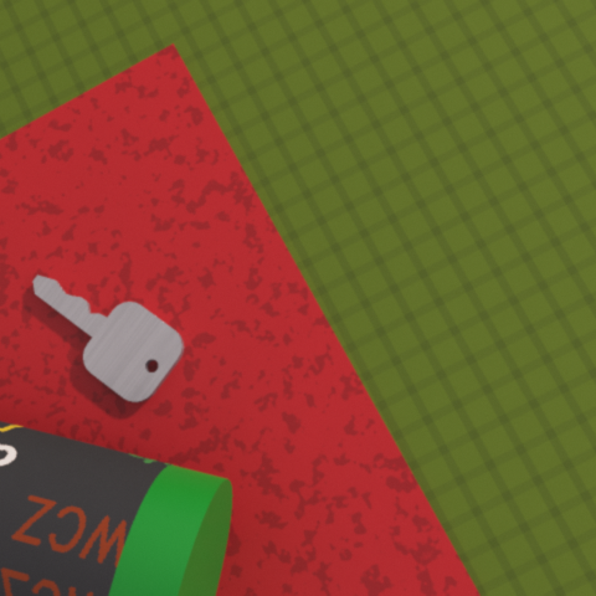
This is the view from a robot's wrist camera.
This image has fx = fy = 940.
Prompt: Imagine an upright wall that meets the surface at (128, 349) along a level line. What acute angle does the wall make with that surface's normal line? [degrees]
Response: Around 0°

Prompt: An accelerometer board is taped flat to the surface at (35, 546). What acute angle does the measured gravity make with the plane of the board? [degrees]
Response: Around 77°

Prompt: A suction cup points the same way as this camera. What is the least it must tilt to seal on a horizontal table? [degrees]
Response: Around 11°

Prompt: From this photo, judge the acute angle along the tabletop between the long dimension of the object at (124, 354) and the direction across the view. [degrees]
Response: Around 36°

